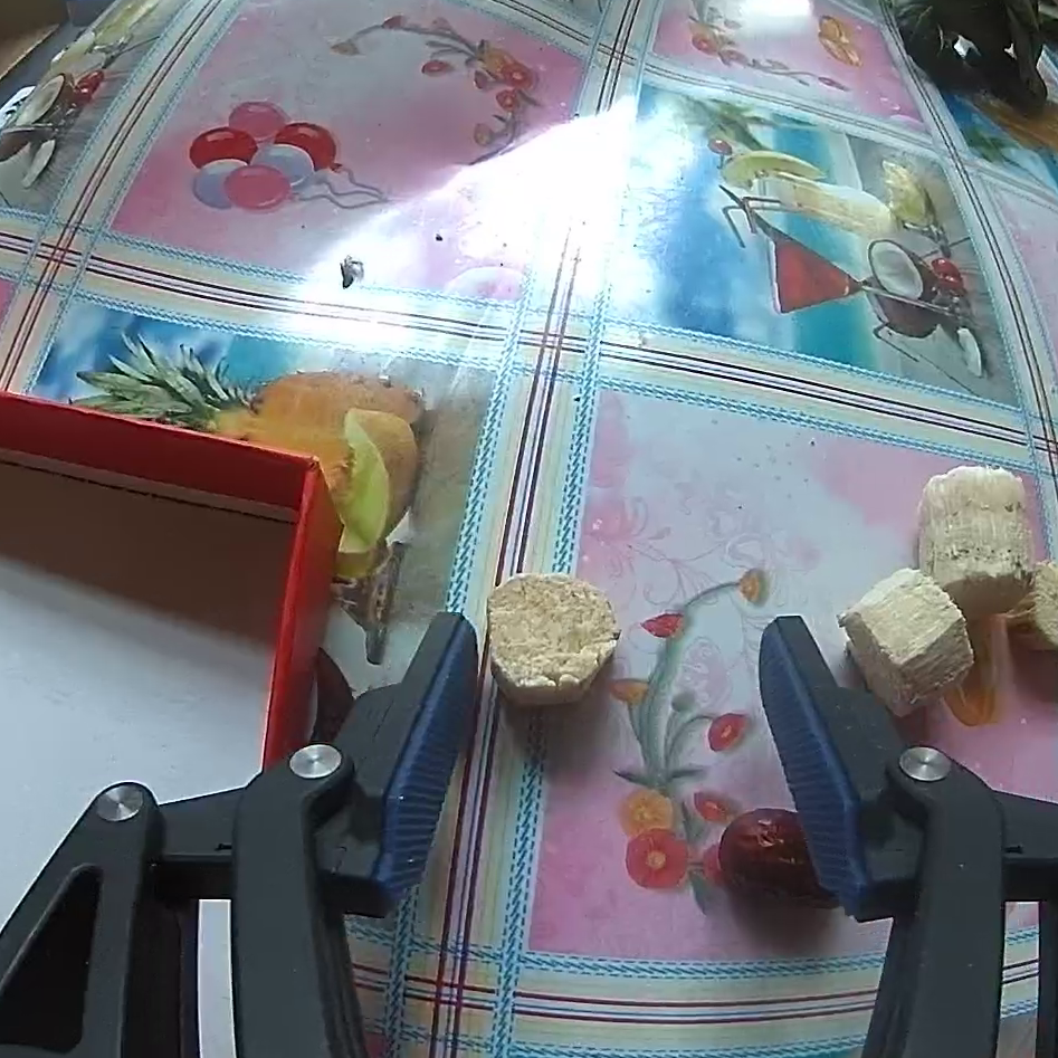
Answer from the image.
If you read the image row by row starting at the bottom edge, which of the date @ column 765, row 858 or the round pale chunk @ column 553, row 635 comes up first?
the date
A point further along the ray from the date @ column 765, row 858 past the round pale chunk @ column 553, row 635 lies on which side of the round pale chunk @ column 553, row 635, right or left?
left
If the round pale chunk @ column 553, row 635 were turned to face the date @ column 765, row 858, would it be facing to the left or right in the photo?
right
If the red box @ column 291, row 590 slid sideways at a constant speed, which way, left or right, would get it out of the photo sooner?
left
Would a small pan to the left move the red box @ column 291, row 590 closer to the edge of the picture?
no
